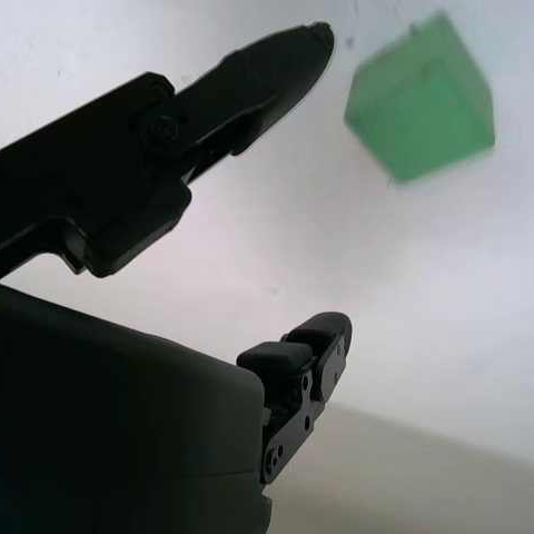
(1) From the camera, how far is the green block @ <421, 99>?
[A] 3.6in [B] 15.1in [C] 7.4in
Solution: [C] 7.4in
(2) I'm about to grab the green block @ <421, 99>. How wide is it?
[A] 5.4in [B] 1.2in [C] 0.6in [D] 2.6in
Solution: [D] 2.6in
